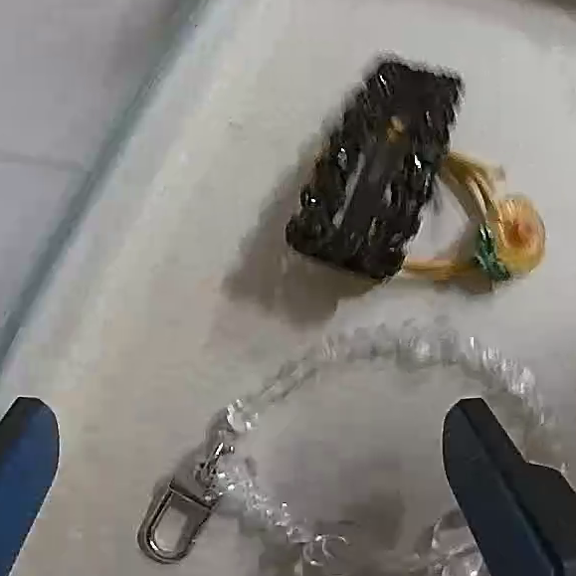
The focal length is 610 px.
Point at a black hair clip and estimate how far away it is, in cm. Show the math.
Location: (372, 180)
Endpoints: (326, 142), (432, 187)
Span in the image = √((432 - 326)² + (187 - 142)²) = 115 px
True span ≈ 2.9 cm
Distance = focal length × true span / span in the image = 610 × 2.9 / 115 = 15.4 cm
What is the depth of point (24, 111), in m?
0.904
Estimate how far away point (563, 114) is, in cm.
17.1
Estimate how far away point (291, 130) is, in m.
0.172
